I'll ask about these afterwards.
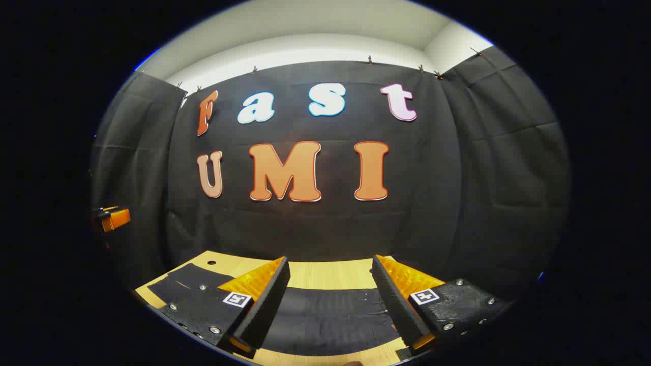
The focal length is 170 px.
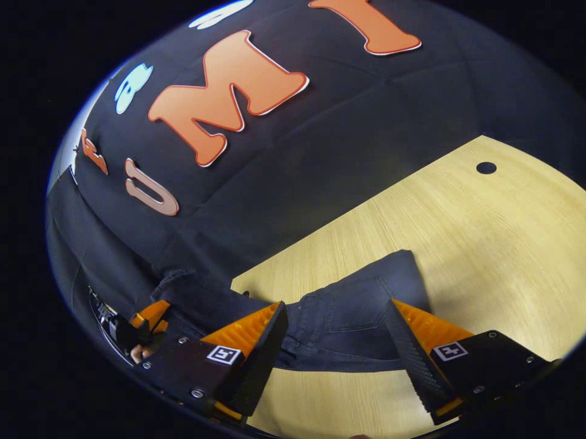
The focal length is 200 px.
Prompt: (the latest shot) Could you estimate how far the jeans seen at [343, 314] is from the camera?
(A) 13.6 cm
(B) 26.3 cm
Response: B

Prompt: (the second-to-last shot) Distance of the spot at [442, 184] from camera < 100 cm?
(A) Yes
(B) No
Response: A

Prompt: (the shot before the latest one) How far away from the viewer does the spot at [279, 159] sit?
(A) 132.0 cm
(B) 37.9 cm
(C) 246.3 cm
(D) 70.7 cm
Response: D

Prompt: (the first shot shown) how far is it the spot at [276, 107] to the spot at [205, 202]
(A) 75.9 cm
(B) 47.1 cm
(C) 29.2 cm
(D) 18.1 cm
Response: A

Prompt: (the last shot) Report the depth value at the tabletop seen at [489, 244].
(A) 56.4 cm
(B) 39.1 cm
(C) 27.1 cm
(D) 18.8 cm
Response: D

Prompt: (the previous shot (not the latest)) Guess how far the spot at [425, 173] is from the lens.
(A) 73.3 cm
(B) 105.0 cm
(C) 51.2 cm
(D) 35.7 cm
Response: A

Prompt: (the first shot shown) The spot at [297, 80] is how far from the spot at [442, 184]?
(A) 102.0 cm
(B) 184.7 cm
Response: A

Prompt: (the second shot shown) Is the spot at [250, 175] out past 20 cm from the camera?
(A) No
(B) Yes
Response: B

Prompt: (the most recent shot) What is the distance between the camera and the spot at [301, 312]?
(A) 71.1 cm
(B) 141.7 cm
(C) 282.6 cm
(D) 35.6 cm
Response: D

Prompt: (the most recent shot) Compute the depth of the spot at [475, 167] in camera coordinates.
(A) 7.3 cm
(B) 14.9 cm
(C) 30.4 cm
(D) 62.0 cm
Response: C

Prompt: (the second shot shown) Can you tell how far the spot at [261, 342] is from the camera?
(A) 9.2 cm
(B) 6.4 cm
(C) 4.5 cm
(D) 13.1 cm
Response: A

